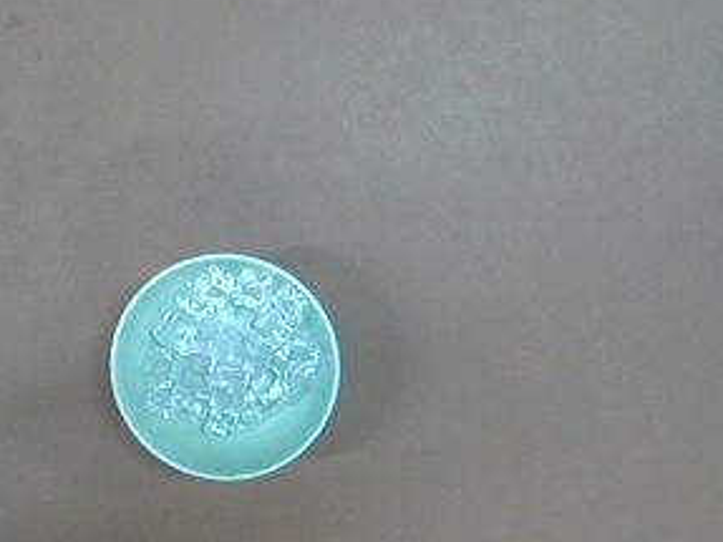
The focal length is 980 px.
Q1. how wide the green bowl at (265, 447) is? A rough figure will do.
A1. 13 centimetres

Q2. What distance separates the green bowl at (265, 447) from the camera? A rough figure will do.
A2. 59 centimetres

